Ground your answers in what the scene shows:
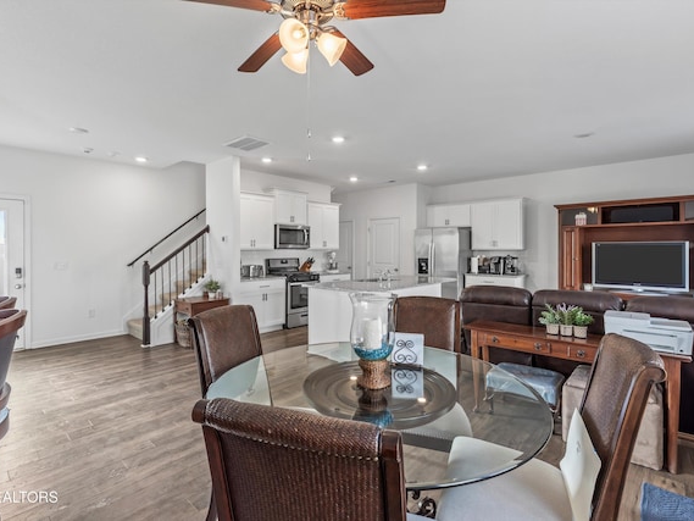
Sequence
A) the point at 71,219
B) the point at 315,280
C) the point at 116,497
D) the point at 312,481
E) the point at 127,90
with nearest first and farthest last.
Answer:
the point at 312,481
the point at 116,497
the point at 127,90
the point at 71,219
the point at 315,280

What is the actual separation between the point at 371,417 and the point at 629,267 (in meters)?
5.67

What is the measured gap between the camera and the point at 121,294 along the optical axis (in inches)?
225

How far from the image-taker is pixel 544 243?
251 inches

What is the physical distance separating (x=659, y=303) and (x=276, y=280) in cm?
474

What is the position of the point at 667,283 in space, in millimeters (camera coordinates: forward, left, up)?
(5101, -4318, -313)

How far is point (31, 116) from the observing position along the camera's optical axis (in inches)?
142

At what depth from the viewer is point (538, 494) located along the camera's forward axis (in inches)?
49.0

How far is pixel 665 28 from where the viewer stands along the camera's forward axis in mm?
2205

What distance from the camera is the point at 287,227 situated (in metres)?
6.36

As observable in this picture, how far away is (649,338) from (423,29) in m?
2.32

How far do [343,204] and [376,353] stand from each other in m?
7.28

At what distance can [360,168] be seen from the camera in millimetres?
5937

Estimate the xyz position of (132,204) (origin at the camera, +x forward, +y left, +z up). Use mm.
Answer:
(5766, 3399, 887)

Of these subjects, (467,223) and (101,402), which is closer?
(101,402)

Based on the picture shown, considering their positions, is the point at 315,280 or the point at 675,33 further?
the point at 315,280

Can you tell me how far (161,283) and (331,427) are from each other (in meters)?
6.17

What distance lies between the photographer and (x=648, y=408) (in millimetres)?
2314

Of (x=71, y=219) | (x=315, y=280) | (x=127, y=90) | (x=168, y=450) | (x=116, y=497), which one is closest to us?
(x=116, y=497)

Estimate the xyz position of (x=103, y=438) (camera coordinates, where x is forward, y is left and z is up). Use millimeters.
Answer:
(2552, 1713, -1249)

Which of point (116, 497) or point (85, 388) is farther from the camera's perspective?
point (85, 388)

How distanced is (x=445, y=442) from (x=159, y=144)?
460 centimetres

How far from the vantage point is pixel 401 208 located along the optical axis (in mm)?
7527
